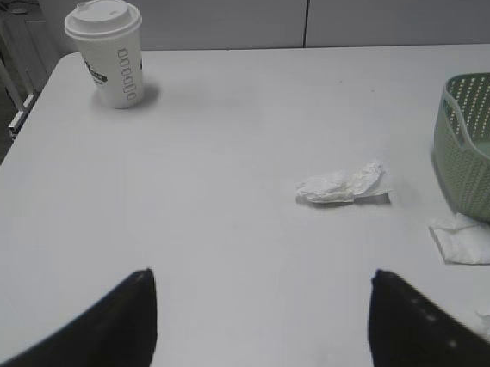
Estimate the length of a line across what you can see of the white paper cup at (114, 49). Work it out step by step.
Physical size ~ 7.5 cm
Edges: (86, 65), (139, 36)
Size in pixels = sqrt((139 - 86)**2 + (65 - 36)**2) = 60 px
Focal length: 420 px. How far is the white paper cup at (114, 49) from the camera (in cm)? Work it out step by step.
Depth = focal length * physical size / size in pixels = 420 * 7.5 / 60 = 52.5 cm
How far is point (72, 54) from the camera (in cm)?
66.7
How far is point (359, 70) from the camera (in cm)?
65.1
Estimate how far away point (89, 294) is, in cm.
38.6
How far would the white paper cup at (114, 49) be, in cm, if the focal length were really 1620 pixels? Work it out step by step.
Depth = focal length * physical size / size in pixels = 1620 * 7.5 / 60 = 202.5 cm
